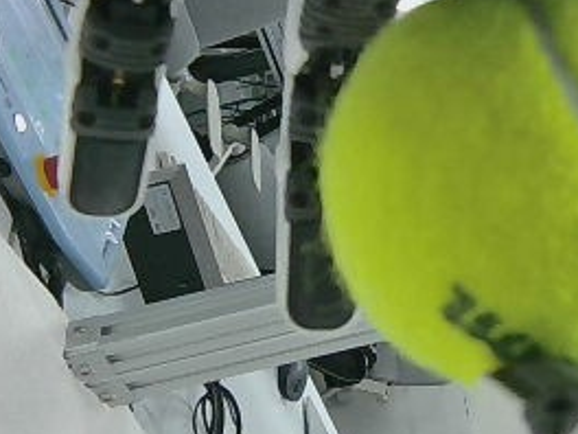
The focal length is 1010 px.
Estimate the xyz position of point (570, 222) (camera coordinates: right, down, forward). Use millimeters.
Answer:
(29, 1, 103)

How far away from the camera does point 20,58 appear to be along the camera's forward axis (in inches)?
34.62

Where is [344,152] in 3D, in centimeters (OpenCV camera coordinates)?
(0.7, -0.7, 11.7)

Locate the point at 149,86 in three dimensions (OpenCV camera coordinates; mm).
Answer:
(-27, -26, 205)

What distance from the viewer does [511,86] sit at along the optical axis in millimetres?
104

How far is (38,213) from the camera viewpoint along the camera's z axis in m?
0.842

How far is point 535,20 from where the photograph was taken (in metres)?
0.106

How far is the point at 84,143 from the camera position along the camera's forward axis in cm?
21.4

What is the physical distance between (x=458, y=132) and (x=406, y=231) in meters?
0.013

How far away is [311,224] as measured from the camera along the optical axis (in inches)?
7.92

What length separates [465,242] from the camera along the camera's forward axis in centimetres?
10.7

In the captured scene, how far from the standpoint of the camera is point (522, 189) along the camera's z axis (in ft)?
0.342

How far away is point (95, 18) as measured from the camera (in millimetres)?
191

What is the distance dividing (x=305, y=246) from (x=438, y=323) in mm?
94

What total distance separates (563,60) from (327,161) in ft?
0.102
